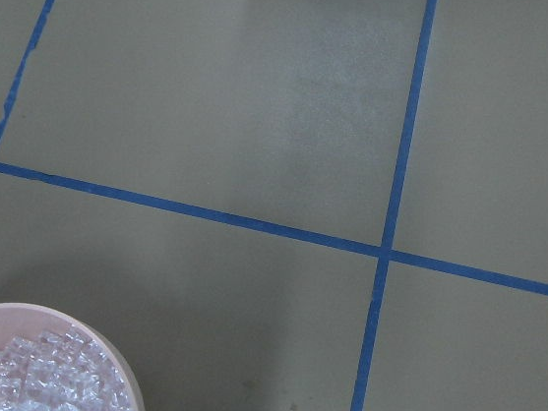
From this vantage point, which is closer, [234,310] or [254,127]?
[234,310]

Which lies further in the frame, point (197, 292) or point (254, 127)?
point (254, 127)

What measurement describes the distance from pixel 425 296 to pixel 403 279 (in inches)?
0.93

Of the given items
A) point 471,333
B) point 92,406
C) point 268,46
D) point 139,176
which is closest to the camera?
point 92,406

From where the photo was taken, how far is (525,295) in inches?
16.23

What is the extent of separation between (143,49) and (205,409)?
0.361 meters

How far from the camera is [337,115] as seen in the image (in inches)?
17.92

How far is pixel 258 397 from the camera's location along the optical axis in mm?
397

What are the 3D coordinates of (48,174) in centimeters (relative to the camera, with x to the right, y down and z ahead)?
(-22.4, -3.1, 44.7)

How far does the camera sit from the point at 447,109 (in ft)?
1.490

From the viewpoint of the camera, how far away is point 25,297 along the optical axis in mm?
420

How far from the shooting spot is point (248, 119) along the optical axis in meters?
0.456

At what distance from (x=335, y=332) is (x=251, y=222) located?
0.415ft

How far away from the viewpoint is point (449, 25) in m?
0.475

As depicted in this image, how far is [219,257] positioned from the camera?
42.5 centimetres

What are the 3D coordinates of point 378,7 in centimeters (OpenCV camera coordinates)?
(11.0, -20.9, 48.2)

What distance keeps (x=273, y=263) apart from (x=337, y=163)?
0.115 meters

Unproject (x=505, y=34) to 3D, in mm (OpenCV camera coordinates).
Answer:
(237, -175, 471)

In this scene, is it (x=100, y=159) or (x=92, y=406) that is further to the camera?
(x=100, y=159)

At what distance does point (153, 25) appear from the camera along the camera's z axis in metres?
0.483

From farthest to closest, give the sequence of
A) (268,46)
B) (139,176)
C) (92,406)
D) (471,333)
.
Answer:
1. (268,46)
2. (139,176)
3. (471,333)
4. (92,406)

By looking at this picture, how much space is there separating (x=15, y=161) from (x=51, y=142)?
0.134 feet

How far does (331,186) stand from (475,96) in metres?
0.172
